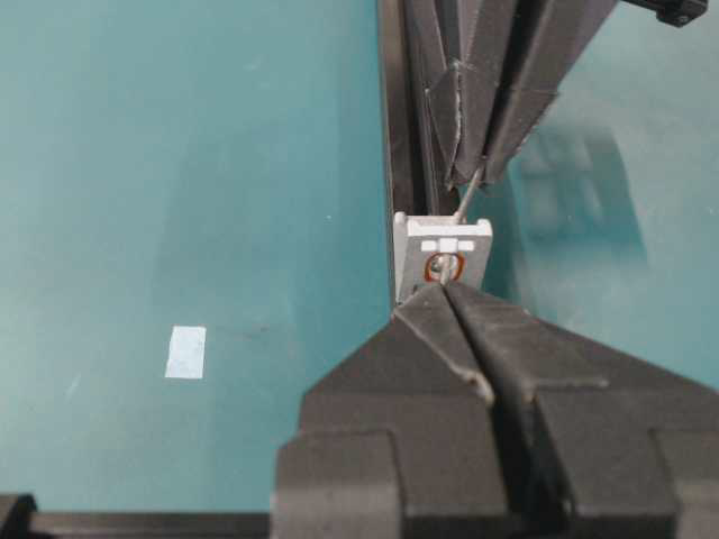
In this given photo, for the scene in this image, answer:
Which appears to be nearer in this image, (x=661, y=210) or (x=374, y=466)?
(x=374, y=466)

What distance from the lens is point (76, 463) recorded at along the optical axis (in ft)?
0.631

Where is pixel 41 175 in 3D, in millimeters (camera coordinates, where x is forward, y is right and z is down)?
(255, -110, -36)

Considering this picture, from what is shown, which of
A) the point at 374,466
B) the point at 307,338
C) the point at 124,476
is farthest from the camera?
the point at 307,338

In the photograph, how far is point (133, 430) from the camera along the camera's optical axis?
0.650 feet

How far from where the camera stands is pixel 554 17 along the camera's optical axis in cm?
13.8

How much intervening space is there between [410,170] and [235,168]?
7.8 centimetres

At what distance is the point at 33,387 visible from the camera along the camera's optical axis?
205 millimetres

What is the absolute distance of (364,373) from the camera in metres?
0.093

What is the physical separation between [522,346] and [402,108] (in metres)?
0.139

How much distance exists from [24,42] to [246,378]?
189 mm

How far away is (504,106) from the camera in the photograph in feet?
0.491

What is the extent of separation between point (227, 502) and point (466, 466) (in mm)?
129

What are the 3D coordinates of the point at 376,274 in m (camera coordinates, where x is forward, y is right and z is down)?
(0.233, 0.007, -0.002)

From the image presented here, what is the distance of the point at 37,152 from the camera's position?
0.262 m

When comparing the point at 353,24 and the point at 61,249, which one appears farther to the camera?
the point at 353,24

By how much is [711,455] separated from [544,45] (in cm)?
9.3

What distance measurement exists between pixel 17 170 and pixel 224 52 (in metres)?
0.096

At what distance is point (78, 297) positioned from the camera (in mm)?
224

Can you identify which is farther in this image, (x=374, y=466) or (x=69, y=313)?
(x=69, y=313)

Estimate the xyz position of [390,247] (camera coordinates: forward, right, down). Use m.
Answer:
(0.211, 0.010, -0.009)

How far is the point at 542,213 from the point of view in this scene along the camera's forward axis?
0.251 m

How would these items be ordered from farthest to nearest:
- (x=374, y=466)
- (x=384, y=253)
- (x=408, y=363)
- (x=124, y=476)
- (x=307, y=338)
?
1. (x=384, y=253)
2. (x=307, y=338)
3. (x=124, y=476)
4. (x=408, y=363)
5. (x=374, y=466)
